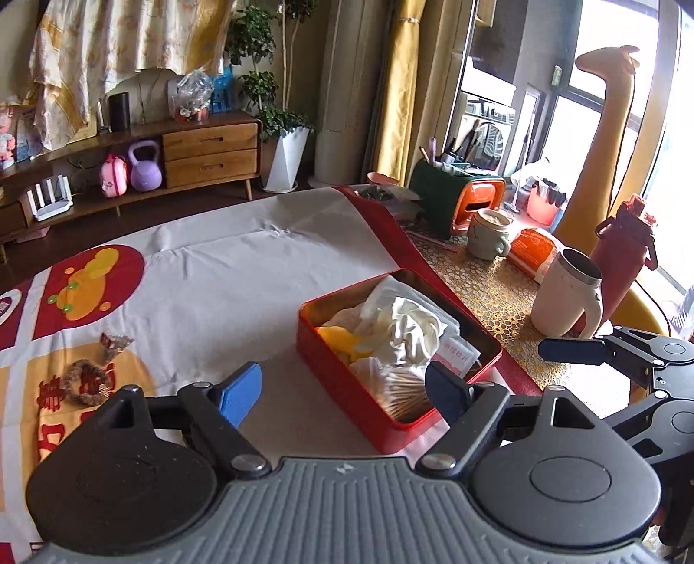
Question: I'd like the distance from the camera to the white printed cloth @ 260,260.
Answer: 49.8 centimeters

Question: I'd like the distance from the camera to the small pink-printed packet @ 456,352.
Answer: 32.6 centimeters

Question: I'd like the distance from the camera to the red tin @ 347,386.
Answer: 29.5 centimeters

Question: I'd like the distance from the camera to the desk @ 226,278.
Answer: 45.5 centimeters

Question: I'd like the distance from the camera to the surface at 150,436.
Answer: 6.0 centimeters

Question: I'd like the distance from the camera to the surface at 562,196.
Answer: 203.0 centimeters

